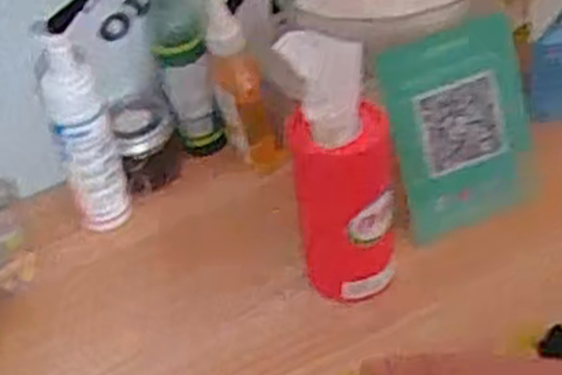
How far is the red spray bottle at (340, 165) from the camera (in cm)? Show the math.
Endpoints: (321, 33), (363, 300)
True size ≈ 19.4 cm
Size in pixels = √((363 - 321)² + (300 - 33)²) = 270 px
Focal length ≈ 910 px
Distance = focal length × true size / size in pixels = 910 × 19.4 / 270 = 65.4 cm
